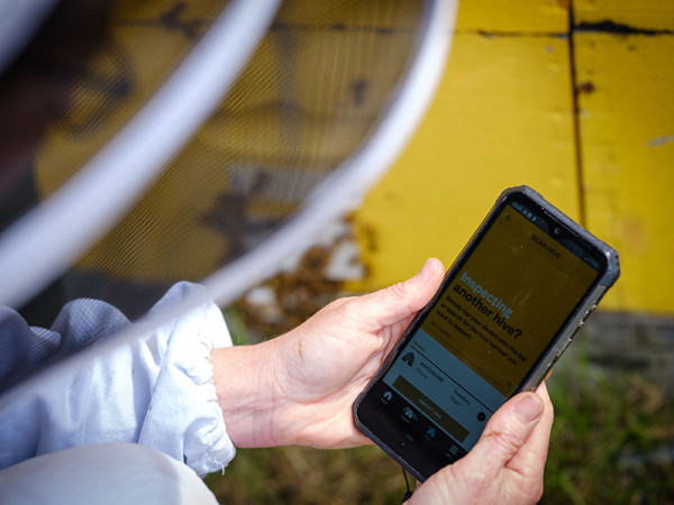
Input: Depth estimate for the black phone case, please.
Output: 519 millimeters.
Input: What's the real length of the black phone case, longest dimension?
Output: 166 millimeters.
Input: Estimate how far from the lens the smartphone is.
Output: 538 millimeters.
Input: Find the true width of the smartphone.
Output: 78 millimeters.
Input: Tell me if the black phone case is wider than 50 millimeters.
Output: Yes.
